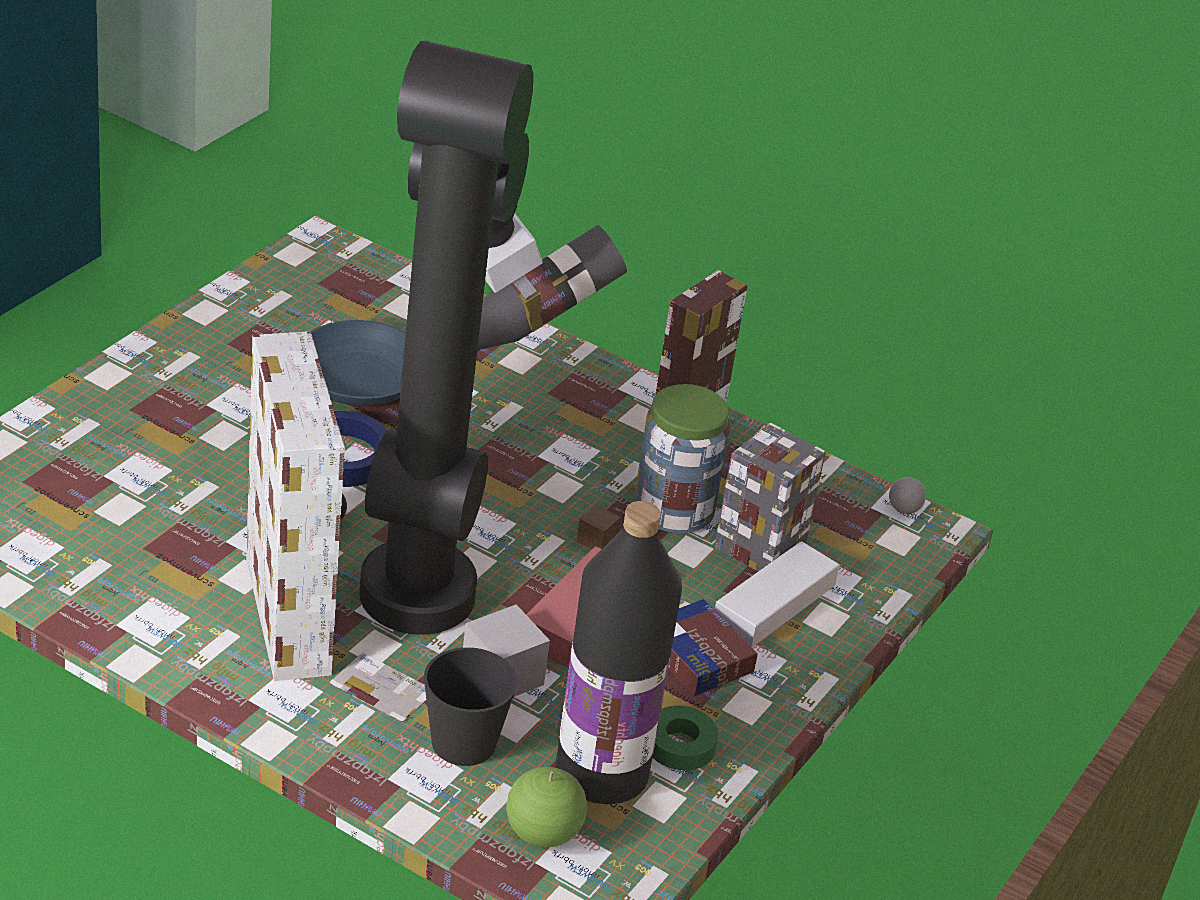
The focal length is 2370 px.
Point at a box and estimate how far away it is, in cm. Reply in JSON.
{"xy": [768, 496], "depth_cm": 240.1}
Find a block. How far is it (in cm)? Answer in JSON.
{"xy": [777, 592], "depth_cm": 238.9}
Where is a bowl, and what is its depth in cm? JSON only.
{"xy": [360, 361], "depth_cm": 266.6}
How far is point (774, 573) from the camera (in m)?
2.412
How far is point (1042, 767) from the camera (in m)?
3.500
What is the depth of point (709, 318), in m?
2.514
